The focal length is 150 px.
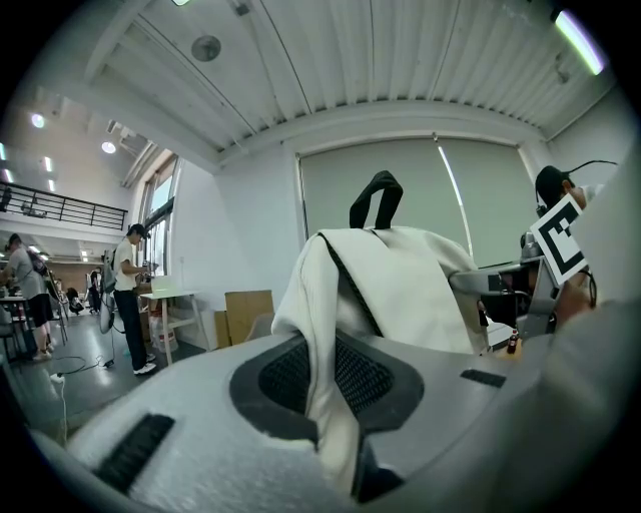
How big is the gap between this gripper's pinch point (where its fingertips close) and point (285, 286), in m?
1.40

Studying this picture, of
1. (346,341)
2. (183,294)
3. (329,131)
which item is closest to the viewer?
(346,341)

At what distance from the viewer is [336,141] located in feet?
4.84

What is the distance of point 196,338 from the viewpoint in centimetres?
144.5

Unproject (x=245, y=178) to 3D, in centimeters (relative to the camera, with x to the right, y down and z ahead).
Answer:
(-92.9, -94.9, 161.7)

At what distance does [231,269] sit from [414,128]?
2686 mm

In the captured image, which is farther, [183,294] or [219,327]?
[219,327]

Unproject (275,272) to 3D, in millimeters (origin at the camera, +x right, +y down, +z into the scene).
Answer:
(-460, 159, 1471)

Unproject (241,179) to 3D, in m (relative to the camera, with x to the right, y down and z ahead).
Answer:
(-0.990, -0.948, 1.628)

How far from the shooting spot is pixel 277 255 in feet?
4.84

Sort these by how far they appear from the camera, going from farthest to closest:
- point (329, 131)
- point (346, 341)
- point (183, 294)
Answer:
point (329, 131) → point (183, 294) → point (346, 341)

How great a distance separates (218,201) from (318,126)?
5.052ft

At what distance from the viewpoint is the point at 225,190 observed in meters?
1.68

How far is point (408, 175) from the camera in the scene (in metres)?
1.41

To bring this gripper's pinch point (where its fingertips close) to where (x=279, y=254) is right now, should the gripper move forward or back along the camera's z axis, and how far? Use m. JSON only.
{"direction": "forward", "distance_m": 1.361}

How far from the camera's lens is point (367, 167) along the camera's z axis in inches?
59.19

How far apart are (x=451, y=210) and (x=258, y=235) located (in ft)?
6.90

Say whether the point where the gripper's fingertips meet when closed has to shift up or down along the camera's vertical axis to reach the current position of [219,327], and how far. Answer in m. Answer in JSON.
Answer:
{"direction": "down", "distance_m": 0.814}

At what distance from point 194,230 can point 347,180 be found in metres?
2.17

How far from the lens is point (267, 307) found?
145.0 cm

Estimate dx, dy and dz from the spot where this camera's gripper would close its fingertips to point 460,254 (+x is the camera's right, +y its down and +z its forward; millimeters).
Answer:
(176, -55, 49)

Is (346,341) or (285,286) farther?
(285,286)

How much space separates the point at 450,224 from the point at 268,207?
195.4 cm

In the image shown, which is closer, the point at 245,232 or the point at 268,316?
the point at 268,316

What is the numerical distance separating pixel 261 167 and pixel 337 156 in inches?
35.26

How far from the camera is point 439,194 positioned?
1.34m

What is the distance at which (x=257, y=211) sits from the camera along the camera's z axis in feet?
5.10
